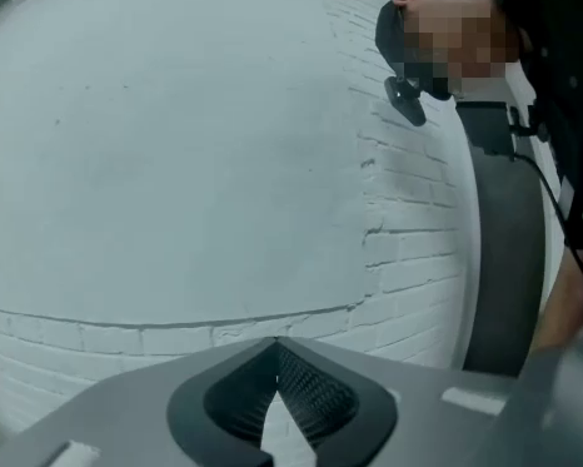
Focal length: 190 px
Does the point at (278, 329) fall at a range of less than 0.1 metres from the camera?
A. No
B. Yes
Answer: A.
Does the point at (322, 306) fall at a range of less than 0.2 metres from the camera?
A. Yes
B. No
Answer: B.
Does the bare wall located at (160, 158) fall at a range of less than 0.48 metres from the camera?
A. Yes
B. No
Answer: A.
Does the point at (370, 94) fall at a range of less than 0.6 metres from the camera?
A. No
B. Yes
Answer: B.
